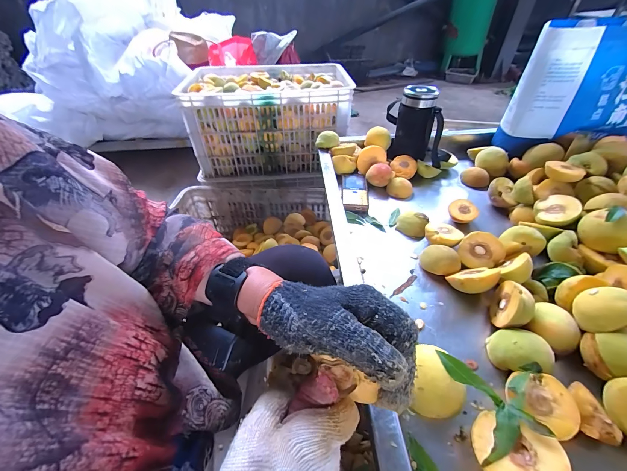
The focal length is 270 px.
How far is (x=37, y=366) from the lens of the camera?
0.155m

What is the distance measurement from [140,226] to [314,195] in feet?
2.150

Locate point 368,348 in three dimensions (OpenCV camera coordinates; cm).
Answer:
(3.5, 7.2, 17.2)

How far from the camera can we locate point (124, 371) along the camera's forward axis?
200 millimetres

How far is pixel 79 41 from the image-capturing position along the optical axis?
1.194 meters

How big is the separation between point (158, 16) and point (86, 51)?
515 millimetres

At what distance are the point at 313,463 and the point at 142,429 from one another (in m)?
0.144

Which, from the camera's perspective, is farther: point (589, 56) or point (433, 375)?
point (589, 56)

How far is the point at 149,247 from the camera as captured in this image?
0.849 ft

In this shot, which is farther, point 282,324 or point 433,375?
point 433,375

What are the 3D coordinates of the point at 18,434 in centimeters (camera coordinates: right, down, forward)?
(-14.8, 10.0, 13.7)

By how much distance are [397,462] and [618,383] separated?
0.267m

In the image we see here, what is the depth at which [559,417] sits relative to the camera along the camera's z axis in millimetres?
269

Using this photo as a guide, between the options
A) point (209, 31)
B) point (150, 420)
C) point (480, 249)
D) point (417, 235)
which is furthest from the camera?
point (209, 31)

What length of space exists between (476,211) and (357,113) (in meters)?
1.763

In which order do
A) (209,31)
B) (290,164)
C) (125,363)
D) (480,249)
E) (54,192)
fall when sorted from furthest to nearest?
(209,31)
(290,164)
(480,249)
(125,363)
(54,192)

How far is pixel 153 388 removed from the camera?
222mm

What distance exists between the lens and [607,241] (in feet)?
1.318

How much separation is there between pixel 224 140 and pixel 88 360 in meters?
0.745

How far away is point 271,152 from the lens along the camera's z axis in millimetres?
863

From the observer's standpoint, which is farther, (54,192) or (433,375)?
(433,375)

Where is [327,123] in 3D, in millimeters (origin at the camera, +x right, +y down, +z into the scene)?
(43, -339, 827)

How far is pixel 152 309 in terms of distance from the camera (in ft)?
0.837
